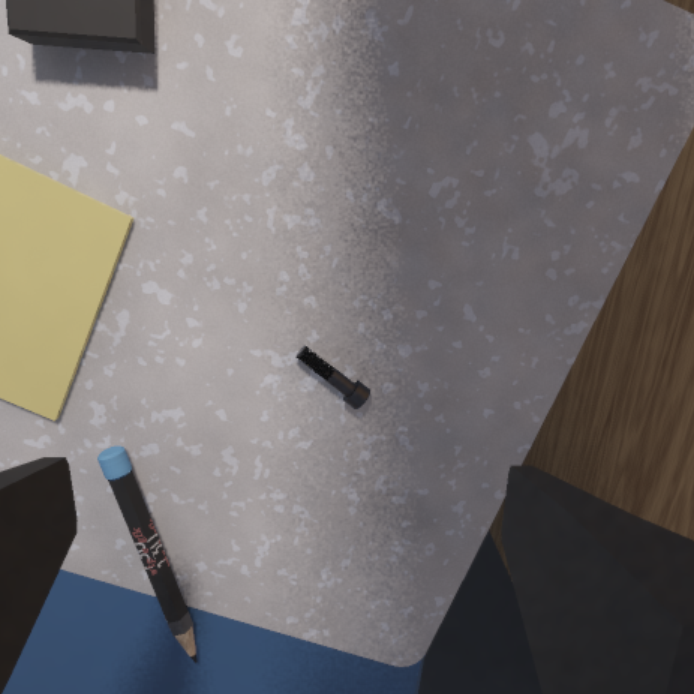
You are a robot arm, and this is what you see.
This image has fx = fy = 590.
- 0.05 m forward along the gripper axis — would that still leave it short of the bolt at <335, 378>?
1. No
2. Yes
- 2
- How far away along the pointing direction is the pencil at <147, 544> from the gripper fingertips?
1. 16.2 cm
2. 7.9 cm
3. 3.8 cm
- 2
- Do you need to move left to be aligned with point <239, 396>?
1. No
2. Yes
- 2
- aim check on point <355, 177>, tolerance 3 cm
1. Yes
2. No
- 2
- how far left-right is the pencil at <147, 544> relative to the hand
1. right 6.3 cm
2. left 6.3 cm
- 2
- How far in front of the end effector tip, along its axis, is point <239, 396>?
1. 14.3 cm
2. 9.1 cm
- 2
